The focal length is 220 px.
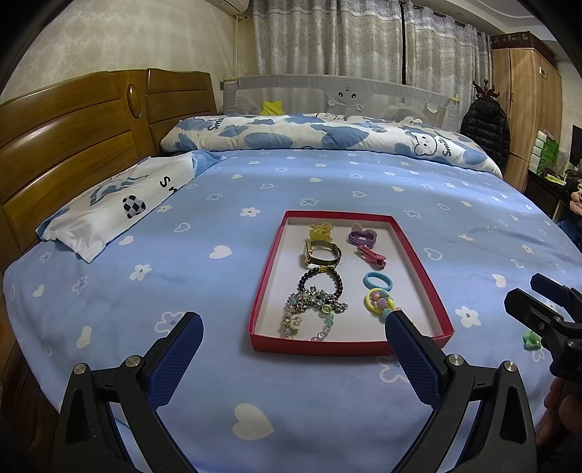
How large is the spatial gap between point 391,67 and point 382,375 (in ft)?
6.915

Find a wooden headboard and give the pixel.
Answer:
(55, 146)

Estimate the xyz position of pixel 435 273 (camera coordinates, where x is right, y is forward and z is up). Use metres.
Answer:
(0.249, 0.338, -0.040)

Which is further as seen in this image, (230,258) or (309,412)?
(230,258)

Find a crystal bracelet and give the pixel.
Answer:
[313,309]

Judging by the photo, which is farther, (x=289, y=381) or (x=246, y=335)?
(x=246, y=335)

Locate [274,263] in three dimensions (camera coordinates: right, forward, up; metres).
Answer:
(-0.028, 0.355, -0.021)

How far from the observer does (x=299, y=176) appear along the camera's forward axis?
2.262ft

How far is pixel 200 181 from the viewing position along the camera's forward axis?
2.269 ft

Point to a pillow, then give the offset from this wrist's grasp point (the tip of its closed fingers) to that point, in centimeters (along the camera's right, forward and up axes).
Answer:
(120, 204), offset (-45.3, 33.2, 15.6)

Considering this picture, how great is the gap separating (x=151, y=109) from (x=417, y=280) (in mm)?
1258

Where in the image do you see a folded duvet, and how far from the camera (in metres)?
(327, 136), 0.982 metres

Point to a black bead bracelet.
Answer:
(320, 282)

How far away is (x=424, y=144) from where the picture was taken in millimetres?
974

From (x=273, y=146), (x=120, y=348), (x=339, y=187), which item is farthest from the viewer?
(x=273, y=146)

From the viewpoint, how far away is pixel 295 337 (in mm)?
249

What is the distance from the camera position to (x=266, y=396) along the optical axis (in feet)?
0.631

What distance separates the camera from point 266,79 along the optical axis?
1308 mm

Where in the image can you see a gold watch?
(322,255)

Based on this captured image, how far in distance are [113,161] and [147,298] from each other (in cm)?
77.6

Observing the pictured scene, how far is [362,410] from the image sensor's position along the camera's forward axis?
0.173 m

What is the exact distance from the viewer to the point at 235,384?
20.1 centimetres

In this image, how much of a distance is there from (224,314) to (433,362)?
25.6 centimetres
